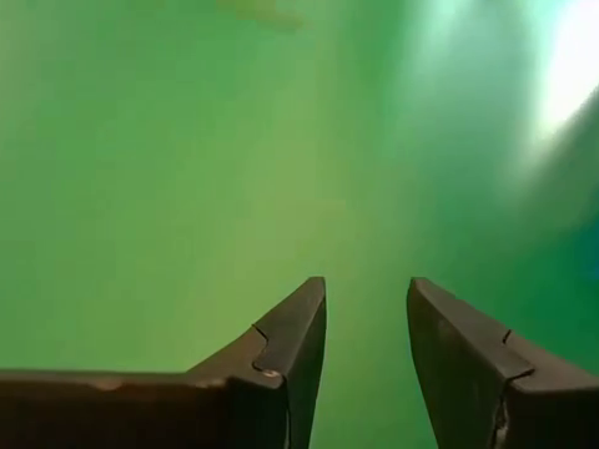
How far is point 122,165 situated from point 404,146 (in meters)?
0.185

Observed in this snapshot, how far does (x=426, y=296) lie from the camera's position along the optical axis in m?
0.092

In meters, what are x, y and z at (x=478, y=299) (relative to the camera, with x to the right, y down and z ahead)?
(0.101, 0.043, 0.222)

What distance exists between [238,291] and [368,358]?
0.074m

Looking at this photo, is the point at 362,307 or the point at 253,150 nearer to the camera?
the point at 362,307

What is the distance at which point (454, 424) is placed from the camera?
75 millimetres

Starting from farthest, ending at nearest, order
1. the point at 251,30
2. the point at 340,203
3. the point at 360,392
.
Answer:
1. the point at 251,30
2. the point at 340,203
3. the point at 360,392

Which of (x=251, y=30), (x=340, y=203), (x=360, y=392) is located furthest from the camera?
(x=251, y=30)

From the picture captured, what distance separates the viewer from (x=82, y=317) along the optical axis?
0.196m

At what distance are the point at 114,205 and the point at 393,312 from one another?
0.166m

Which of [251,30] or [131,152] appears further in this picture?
[251,30]

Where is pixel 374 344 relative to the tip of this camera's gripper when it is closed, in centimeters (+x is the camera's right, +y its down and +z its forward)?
(2.3, 4.1, 9.4)

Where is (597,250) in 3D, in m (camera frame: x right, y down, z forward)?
(0.186, 0.016, 0.241)

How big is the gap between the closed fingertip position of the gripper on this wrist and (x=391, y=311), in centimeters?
11.3

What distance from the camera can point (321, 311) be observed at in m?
0.094

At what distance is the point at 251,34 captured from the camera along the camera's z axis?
1.096 ft

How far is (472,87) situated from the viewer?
330mm

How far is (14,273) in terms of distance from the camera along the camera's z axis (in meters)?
0.204

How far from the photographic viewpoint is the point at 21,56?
29.0 centimetres

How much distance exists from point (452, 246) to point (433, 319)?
0.555 feet

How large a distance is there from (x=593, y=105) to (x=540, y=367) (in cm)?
37.4

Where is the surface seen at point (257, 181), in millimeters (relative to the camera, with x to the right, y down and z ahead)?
(-25, -26, 252)

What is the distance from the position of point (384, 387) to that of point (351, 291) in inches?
2.02

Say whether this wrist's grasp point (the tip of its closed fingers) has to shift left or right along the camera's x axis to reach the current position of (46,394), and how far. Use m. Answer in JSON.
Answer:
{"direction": "left", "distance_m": 0.038}

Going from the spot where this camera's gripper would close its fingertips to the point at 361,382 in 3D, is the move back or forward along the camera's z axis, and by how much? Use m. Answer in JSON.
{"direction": "forward", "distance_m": 0.083}

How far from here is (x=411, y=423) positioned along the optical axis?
7.22 inches
